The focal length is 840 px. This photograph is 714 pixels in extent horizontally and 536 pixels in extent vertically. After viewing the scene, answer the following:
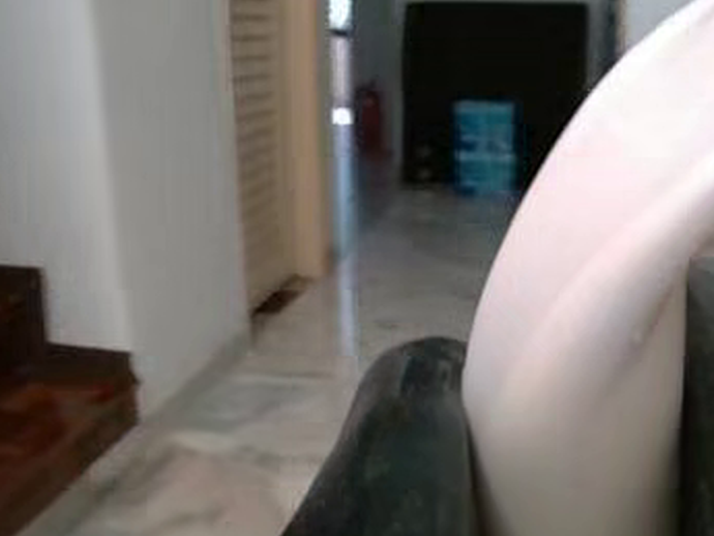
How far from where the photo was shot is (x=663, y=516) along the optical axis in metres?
0.069

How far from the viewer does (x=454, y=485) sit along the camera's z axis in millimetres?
68

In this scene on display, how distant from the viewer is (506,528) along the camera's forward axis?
2.84 inches

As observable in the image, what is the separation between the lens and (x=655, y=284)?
6.0cm

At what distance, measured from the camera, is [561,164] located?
7.1 cm

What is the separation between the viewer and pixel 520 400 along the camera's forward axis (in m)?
0.066

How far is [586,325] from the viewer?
0.202ft

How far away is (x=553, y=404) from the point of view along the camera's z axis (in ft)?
0.210
